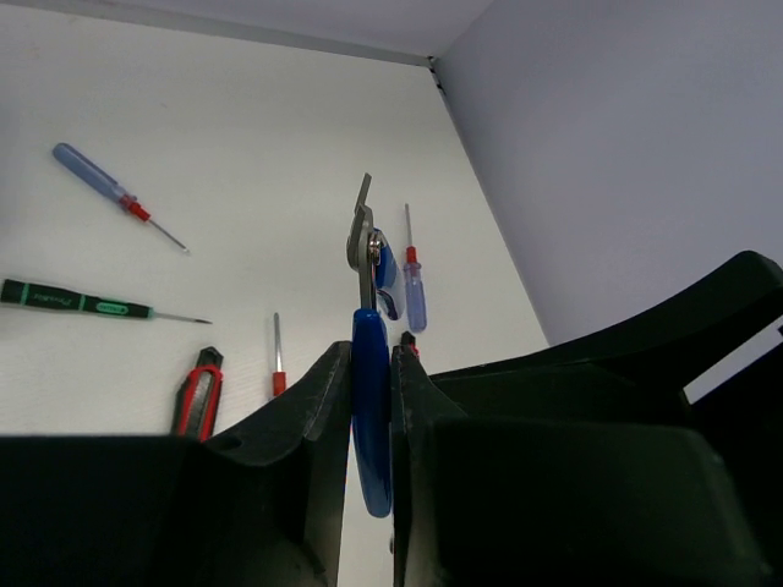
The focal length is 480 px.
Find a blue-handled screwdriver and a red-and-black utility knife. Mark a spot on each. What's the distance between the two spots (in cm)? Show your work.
Blue-handled screwdriver: at (86, 170), depth ≈ 38.0 cm
Red-and-black utility knife: at (200, 390), depth ≈ 37.7 cm
Gap across the image ≈ 19.9 cm
Depth gap = 38.0 − 37.7 = 0.3 cm
Straight-line distance = √(gap across the image² + depth gap²) = √(19.9² + 0.3²) = 19.9 cm
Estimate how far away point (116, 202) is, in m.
0.392
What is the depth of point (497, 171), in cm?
75.5
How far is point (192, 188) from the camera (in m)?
0.441
